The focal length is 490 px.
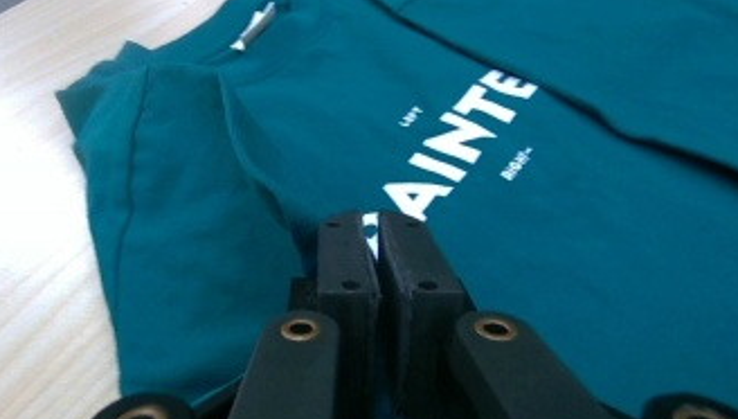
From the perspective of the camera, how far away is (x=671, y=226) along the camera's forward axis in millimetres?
182

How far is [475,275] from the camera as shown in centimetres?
17.1

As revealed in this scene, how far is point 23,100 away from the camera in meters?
0.26

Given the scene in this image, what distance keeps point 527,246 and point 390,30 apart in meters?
0.14

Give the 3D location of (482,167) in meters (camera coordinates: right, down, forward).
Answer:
(0.044, -0.016, 0.198)

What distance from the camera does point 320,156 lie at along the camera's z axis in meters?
0.21

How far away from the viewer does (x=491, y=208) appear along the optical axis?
0.19m

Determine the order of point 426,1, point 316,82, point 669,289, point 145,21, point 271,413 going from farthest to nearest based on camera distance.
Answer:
point 145,21, point 426,1, point 316,82, point 669,289, point 271,413

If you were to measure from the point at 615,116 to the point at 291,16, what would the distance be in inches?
6.70

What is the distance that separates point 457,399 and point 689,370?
113 millimetres

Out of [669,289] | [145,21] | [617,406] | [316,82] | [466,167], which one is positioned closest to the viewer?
[617,406]

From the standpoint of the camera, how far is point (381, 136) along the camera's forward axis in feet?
0.70

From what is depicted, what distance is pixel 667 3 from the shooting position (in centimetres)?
25.5

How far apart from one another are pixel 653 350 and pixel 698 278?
0.03 metres

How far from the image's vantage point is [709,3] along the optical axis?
0.25 metres

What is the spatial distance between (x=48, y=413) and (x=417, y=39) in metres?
0.23

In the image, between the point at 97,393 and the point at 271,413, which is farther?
the point at 97,393

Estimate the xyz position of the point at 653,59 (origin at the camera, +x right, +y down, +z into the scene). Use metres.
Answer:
(0.128, -0.068, 0.232)

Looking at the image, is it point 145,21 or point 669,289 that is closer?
point 669,289

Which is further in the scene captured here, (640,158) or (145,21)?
(145,21)

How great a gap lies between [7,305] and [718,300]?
9.92 inches

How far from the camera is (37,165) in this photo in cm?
22.3

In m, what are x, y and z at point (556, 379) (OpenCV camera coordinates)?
(0.023, 0.021, 0.062)
